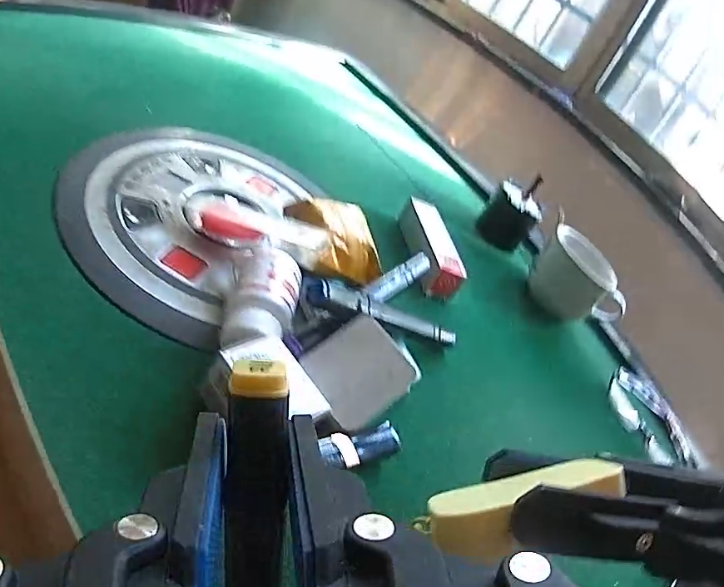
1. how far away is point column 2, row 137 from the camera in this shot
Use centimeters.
27.2 cm
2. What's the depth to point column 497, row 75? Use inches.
51.5 in
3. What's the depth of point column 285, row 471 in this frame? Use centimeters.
10.9 cm
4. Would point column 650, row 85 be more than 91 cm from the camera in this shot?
yep
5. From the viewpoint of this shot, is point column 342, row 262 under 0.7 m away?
yep
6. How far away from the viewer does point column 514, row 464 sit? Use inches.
7.0 in
